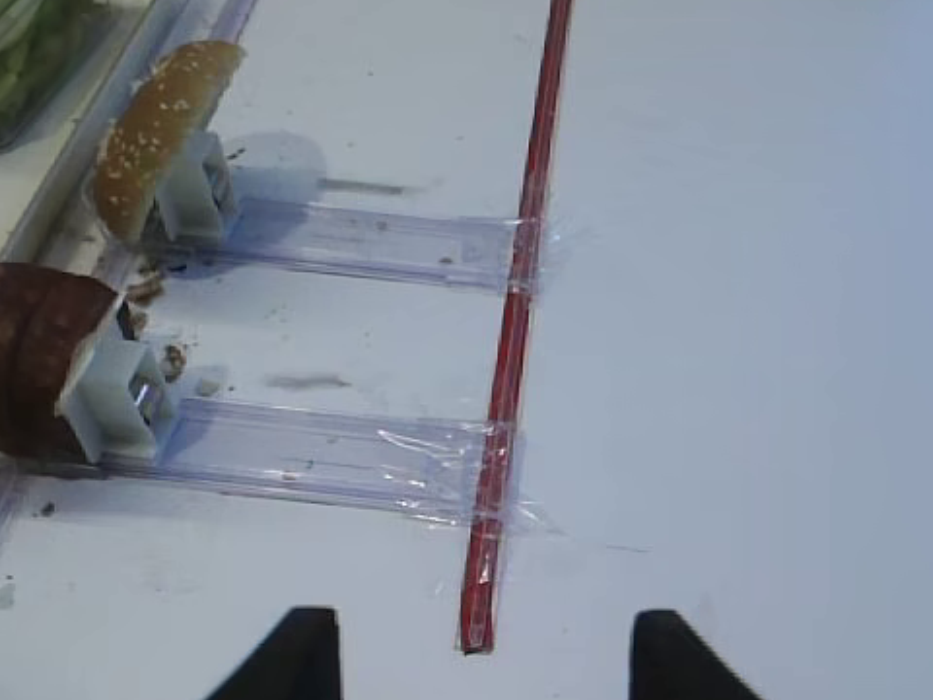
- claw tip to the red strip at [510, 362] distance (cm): 25.3
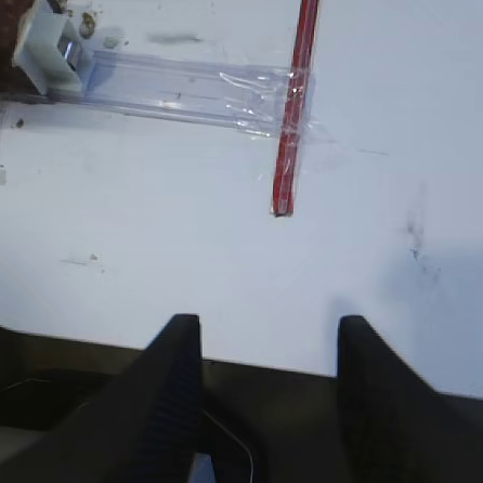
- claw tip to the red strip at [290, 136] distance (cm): 18.6
